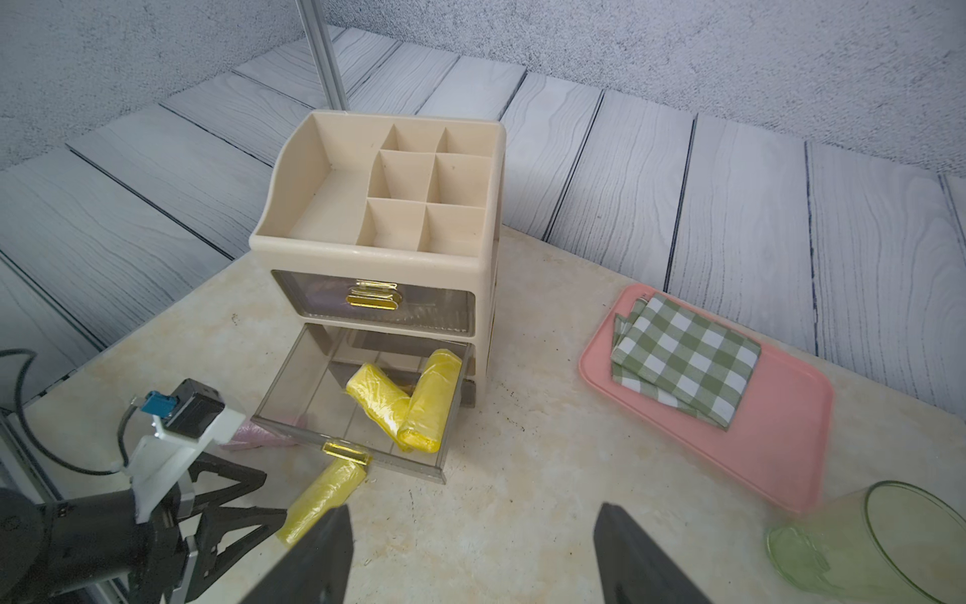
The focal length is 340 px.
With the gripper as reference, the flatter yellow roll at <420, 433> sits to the left.
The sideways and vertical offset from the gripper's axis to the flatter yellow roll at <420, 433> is 54mm to the left and 139mm down.
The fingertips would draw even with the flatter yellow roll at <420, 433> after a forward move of 174mm.
